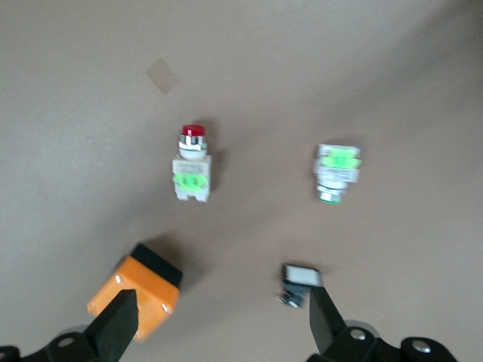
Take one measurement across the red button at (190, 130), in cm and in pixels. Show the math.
Physical span ~ 2.2 cm
Edges: (183, 130), (204, 130)
Apparent span = 204 - 183 = 21 px
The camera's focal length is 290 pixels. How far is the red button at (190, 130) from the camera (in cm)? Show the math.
Depth = focal length * physical span / apparent span = 290 * 2.2 / 21 = 30.4 cm
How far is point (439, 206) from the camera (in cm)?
35.1
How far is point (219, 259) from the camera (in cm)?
38.7
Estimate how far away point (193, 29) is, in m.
0.282
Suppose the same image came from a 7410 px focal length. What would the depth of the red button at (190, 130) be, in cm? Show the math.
Depth = focal length * physical span / apparent span = 7410 * 2.2 / 21 = 776.3 cm
